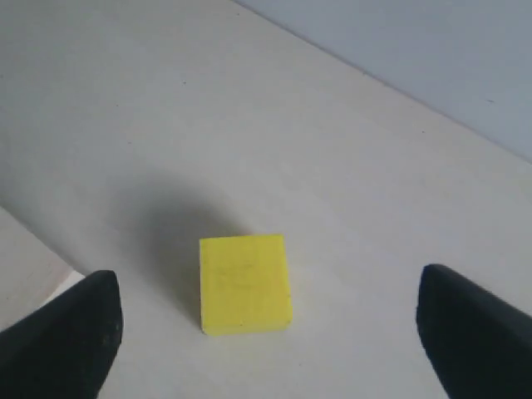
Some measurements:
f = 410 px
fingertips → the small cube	0.164 meters.
